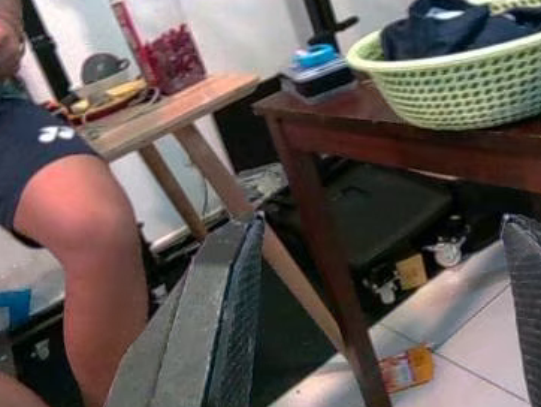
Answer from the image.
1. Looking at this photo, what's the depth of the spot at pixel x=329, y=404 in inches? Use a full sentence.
Seen from the camera, the spot at pixel x=329, y=404 lies at a depth of 50.1 inches.
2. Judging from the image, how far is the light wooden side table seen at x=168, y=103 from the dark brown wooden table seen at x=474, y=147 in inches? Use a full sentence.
distance from the light wooden side table seen at x=168, y=103 to the dark brown wooden table seen at x=474, y=147 is roughly 26.4 inches
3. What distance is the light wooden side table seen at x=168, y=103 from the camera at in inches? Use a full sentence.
The light wooden side table seen at x=168, y=103 lies at roughly 44.0 inches from the camera.
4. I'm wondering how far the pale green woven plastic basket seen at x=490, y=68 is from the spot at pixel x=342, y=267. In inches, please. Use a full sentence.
The real-world distance between the spot at pixel x=342, y=267 and the pale green woven plastic basket seen at x=490, y=68 is approximately 24.6 inches.
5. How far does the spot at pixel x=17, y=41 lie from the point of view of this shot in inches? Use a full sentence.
The distance between the lens and the spot at pixel x=17, y=41 is 36.5 inches.
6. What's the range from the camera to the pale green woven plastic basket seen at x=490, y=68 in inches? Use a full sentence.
The pale green woven plastic basket seen at x=490, y=68 sits 19.1 inches from the camera.
